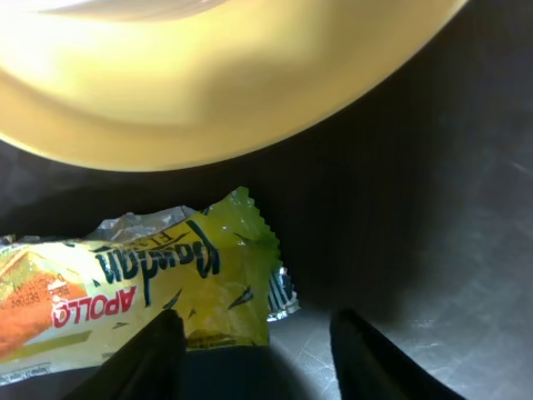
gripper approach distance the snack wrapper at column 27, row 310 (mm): 20
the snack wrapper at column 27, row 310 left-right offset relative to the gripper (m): left by 0.07
